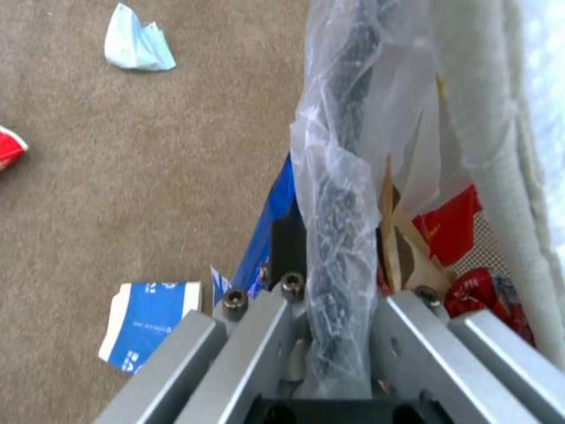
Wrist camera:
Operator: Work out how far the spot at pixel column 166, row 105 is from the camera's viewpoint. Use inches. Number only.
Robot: 21.4
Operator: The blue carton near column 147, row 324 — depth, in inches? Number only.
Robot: 15.5
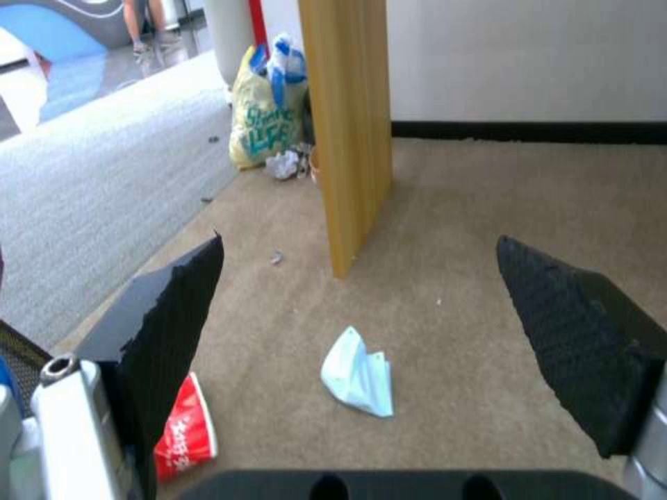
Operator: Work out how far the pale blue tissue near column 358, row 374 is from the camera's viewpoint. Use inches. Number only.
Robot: 21.4
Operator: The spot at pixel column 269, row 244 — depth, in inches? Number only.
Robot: 35.9
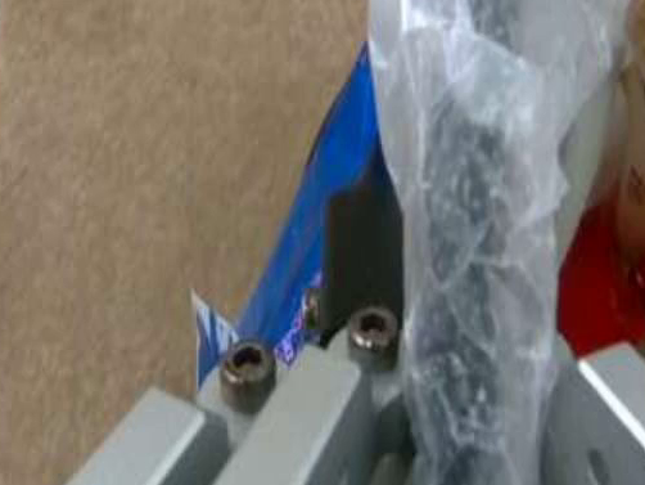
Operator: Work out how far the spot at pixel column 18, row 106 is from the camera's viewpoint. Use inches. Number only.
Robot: 17.5
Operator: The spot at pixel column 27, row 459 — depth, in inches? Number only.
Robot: 15.9
